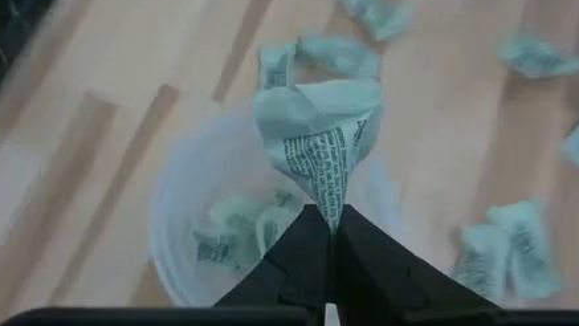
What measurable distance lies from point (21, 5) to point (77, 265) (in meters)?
0.181

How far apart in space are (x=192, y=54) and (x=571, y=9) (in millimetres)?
294

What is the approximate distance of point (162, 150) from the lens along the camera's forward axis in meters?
0.281

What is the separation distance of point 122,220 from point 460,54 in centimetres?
26.1

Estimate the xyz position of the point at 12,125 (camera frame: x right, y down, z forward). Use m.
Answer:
(-0.182, -0.025, 0.278)

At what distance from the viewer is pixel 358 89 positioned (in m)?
0.109

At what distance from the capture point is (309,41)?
0.300m

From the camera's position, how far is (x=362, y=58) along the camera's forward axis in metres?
0.303

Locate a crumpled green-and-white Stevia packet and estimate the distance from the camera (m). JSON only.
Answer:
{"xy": [317, 145], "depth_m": 0.104}

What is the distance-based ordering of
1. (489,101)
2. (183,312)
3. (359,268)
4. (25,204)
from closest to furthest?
(183,312) → (359,268) → (25,204) → (489,101)

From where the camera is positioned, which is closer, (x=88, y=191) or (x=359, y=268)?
(x=359, y=268)

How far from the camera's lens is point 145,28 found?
0.989ft

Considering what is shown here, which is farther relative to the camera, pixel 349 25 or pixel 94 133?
pixel 349 25

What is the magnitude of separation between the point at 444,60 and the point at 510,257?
143mm

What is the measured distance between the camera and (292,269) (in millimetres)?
71

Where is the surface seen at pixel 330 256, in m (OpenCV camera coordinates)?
(0.008, 0.019, 0.087)

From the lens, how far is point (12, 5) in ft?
0.917

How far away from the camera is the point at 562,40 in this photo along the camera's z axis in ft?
1.060
